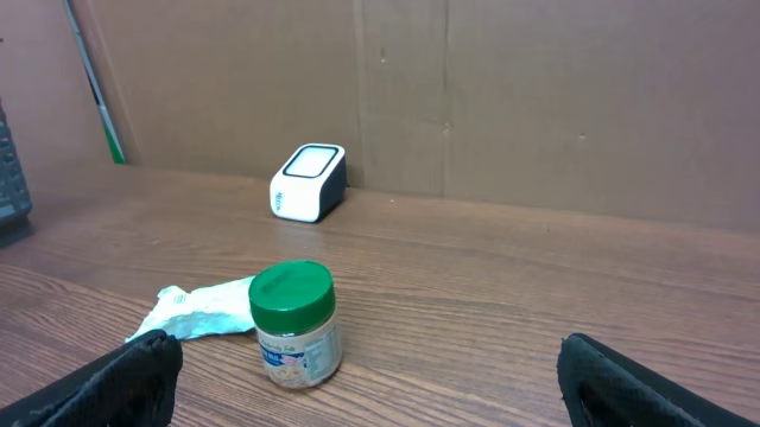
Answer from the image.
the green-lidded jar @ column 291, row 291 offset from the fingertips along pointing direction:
17.0 centimeters.
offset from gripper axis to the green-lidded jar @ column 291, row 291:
6.6 centimeters to the left and 10.6 centimeters down.
